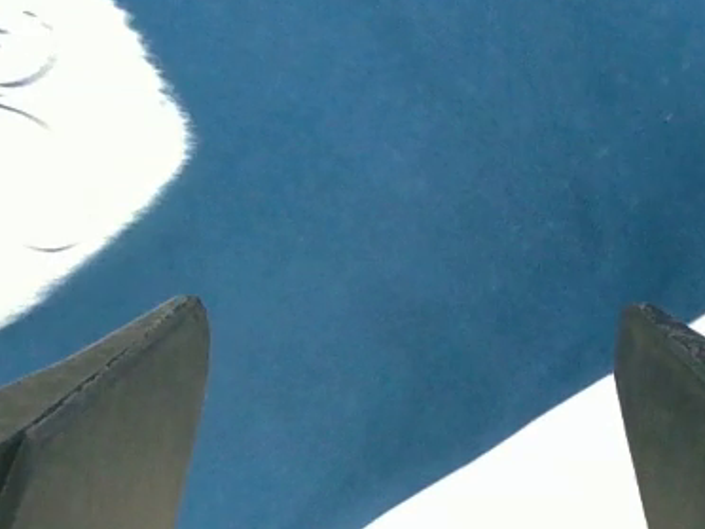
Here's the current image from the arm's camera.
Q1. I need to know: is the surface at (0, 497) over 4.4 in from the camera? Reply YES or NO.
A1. NO

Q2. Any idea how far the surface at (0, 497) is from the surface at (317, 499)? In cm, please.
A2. 18.9 cm

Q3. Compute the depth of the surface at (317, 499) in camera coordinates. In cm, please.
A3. 26.3 cm

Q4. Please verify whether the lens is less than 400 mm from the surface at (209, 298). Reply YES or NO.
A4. YES

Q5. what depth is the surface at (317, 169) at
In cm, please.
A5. 24.0 cm

